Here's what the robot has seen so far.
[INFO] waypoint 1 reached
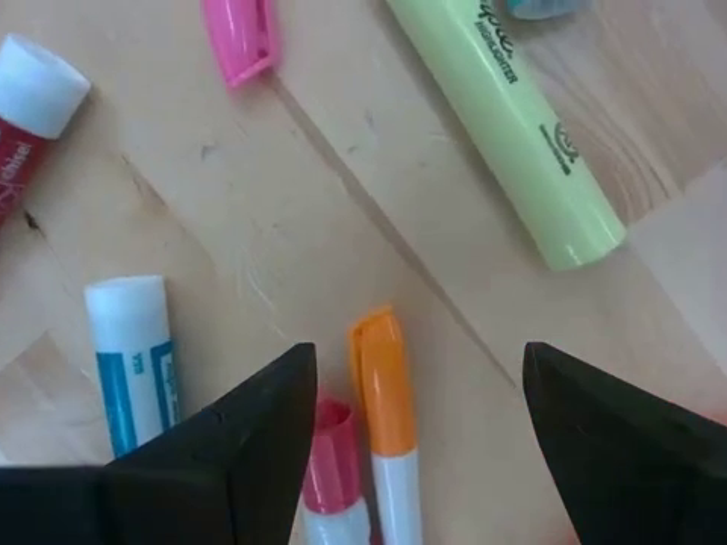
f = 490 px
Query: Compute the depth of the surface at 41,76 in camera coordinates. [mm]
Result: 114 mm
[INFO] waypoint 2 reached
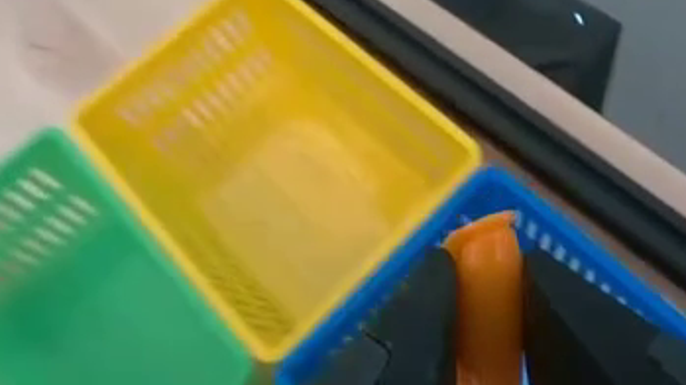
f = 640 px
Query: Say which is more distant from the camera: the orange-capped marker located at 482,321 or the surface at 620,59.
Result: The surface at 620,59
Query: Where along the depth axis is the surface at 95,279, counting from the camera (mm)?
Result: 326 mm
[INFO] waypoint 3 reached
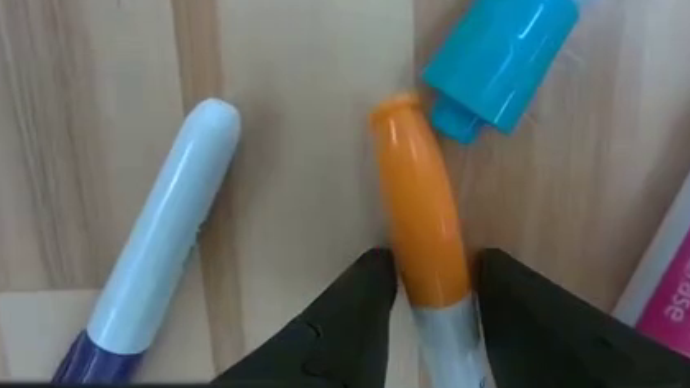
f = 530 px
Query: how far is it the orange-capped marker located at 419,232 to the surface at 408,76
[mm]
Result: 25 mm
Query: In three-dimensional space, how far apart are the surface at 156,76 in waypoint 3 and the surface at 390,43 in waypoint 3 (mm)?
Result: 38 mm
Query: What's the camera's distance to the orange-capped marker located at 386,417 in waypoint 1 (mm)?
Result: 121 mm
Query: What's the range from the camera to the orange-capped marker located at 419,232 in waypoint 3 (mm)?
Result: 84 mm
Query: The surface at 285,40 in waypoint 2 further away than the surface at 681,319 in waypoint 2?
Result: Yes
